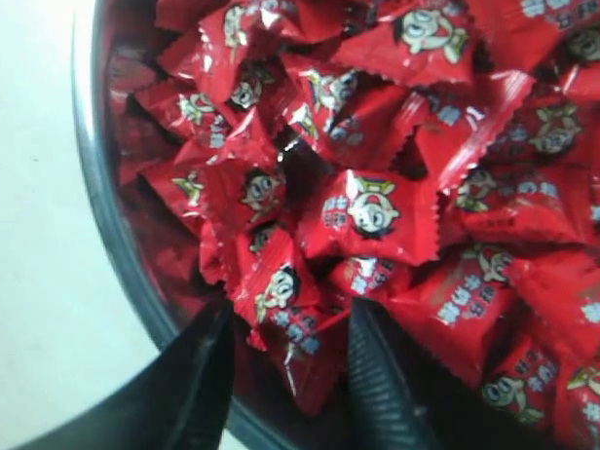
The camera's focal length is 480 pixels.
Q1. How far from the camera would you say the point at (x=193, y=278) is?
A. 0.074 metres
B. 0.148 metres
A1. B

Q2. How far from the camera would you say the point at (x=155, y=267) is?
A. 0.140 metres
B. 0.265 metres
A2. A

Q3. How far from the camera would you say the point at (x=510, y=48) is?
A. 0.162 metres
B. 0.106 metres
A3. B

